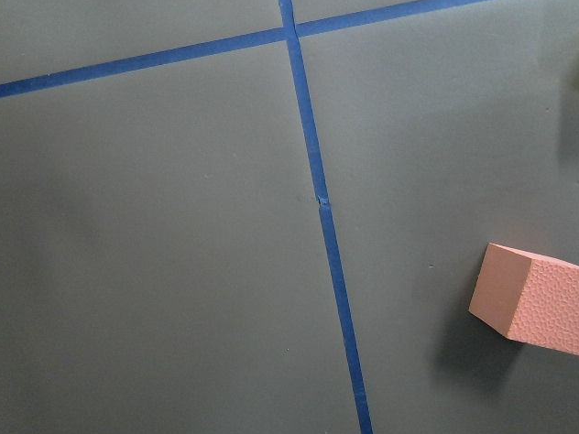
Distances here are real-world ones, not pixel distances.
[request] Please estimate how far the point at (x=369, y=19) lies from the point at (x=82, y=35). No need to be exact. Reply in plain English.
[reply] The estimated distance from the point at (x=82, y=35) to the point at (x=369, y=19) is 220 millimetres.
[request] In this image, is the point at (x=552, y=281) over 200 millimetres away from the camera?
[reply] Yep
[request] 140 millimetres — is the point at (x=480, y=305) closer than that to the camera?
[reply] Nope
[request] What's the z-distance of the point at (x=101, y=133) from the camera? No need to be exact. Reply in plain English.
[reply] The estimated depth of the point at (x=101, y=133) from the camera is 333 millimetres.
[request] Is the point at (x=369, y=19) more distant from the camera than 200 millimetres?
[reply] Yep
